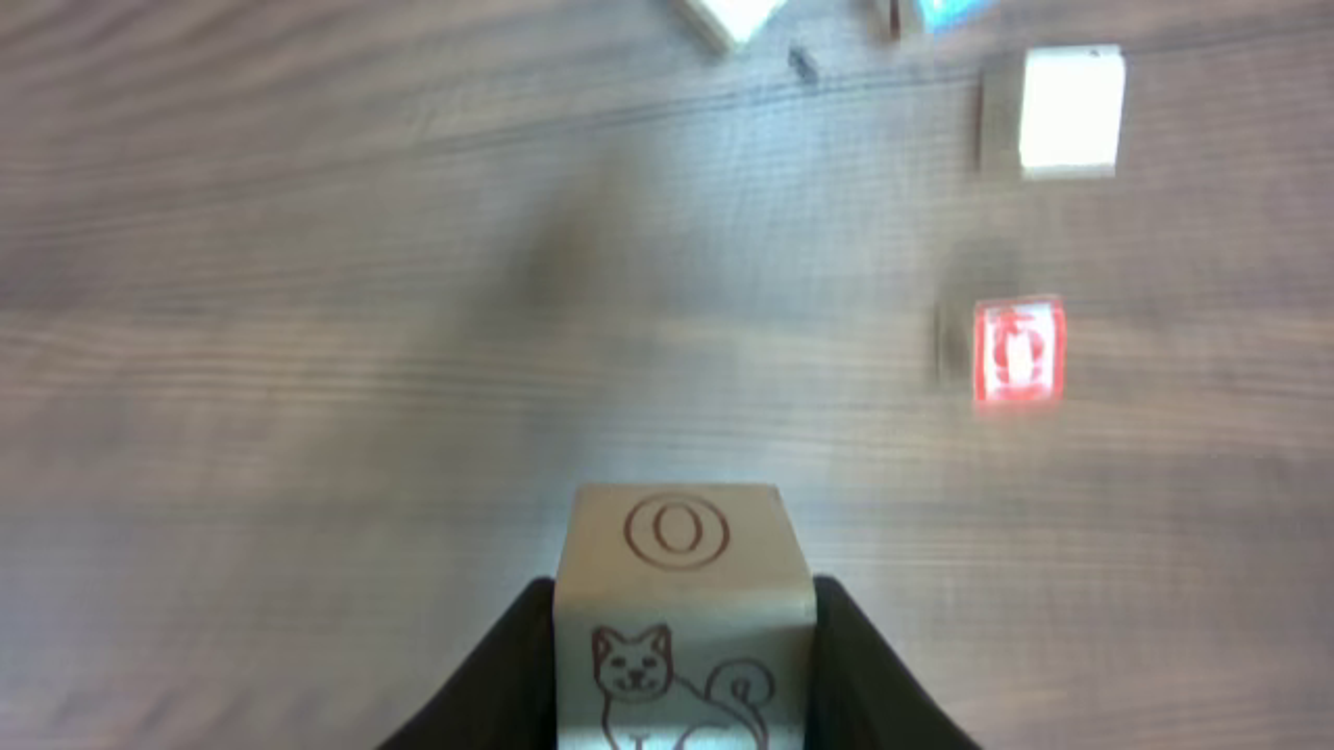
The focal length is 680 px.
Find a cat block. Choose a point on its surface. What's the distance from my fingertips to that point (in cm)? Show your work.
Where the fingertips would meet: pixel (663, 616), depth ≈ 9.5 cm
Cat block: pixel (682, 580), depth ≈ 8.1 cm
Ahead = object depth - fingertip depth = 8.1 - 9.5 = -1.4 cm
Right of the fingertips ≈ 0.2 cm
Down from the fingertips ≈ -0.9 cm
Straight-line distance = sqrt(ahead^2 + right^2 + down^2) = sqrt((-1.4)^2 + 0.2^2 + (-0.9)^2) = 1.7 cm
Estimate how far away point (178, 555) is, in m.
0.265
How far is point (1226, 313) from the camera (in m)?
0.251
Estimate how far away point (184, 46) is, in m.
0.219
